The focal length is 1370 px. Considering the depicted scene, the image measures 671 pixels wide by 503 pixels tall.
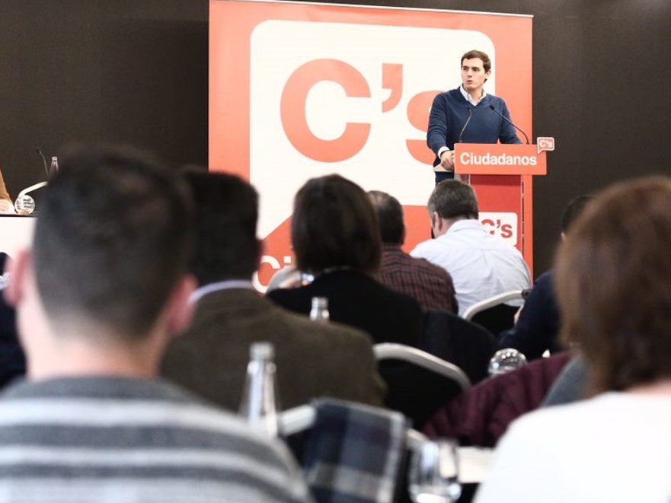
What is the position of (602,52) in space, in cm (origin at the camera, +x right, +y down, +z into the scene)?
(243, -181, 1243)

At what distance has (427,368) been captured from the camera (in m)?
3.33

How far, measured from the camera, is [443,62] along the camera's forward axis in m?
11.2

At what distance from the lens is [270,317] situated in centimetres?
263

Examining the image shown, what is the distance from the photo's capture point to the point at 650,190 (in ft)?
5.90

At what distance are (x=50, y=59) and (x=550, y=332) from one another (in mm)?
7140

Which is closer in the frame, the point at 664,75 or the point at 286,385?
the point at 286,385

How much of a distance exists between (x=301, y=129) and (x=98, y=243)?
9.47m

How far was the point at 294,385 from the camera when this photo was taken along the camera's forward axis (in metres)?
2.61

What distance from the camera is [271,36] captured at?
10.7 metres

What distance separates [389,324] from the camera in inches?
145

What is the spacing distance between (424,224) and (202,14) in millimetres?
2499

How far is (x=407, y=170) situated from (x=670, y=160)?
306 cm

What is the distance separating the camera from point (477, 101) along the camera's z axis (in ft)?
32.4

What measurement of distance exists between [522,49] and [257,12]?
7.59 feet

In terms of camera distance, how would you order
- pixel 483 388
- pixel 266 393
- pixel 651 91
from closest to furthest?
pixel 266 393 < pixel 483 388 < pixel 651 91

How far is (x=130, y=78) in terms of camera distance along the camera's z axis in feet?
36.2

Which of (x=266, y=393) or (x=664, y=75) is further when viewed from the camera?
(x=664, y=75)

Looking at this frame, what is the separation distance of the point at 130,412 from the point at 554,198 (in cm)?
1127

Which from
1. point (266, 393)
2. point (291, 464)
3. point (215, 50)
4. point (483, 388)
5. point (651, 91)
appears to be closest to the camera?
point (291, 464)

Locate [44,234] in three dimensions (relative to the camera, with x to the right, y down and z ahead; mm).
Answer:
(-298, -17, 1401)

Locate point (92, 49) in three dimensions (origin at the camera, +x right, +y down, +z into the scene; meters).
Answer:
(-1.93, -1.60, 10.84)

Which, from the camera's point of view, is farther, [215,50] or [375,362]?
[215,50]
